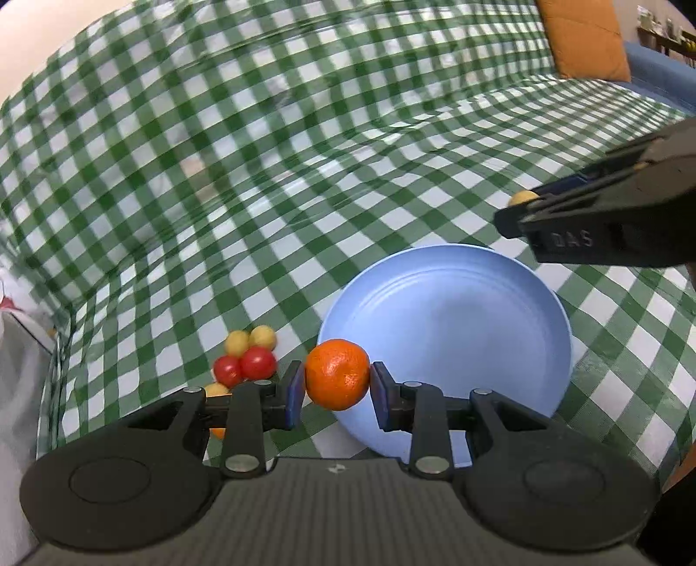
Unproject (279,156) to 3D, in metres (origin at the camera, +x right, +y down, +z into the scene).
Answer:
(-0.105, -0.236, 0.531)

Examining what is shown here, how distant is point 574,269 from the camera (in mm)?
263

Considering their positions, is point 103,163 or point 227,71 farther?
point 227,71

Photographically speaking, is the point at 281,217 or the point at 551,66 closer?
the point at 281,217

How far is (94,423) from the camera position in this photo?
276mm

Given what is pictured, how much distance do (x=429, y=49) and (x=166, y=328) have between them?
705 mm

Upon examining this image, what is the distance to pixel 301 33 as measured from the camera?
1.431ft

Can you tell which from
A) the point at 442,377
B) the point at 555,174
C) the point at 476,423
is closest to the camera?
the point at 476,423

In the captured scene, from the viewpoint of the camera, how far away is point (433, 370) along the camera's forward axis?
24.3 cm

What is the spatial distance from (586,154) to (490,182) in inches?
8.95

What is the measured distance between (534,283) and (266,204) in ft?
1.25

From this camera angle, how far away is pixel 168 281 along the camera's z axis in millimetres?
421

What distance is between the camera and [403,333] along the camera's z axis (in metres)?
0.27

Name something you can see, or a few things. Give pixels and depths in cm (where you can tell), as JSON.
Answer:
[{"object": "orange cushion", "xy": [583, 37]}, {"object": "orange mandarin", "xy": [337, 374], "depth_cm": 15.1}, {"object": "yellow fruit", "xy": [523, 198]}, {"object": "blue plate", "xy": [457, 330], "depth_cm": 26.0}]

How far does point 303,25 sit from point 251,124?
21.5cm

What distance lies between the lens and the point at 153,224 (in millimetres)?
473

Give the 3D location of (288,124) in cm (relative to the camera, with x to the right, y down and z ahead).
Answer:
(-8.9, -28.7, 50.5)

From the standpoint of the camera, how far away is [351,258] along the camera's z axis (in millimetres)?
352
